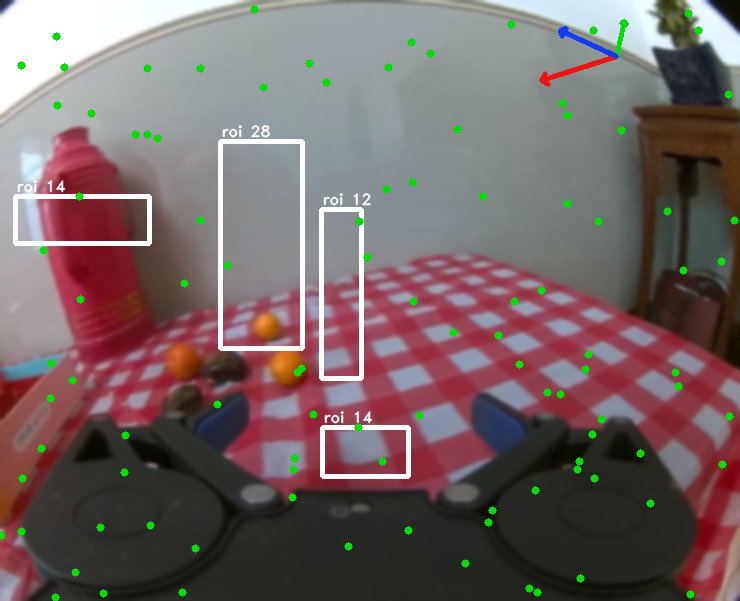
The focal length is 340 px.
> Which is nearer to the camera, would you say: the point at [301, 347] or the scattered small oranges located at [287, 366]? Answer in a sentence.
In the depth comparison of the point at [301, 347] and the scattered small oranges located at [287, 366], the closer one is the scattered small oranges located at [287, 366].
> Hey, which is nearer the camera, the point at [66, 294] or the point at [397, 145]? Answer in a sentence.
In the depth comparison of the point at [66, 294] and the point at [397, 145], the closer one is the point at [66, 294].
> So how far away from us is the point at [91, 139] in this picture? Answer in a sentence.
The distance from the camera to the point at [91, 139] is 41.6 centimetres.
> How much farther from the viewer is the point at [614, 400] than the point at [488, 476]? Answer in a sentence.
Behind the point at [488, 476], at a greater camera distance, sits the point at [614, 400], by 13.0 centimetres.
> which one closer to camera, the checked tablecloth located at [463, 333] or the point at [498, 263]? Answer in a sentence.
Comparing the checked tablecloth located at [463, 333] and the point at [498, 263], the smaller distance from the camera belongs to the checked tablecloth located at [463, 333].
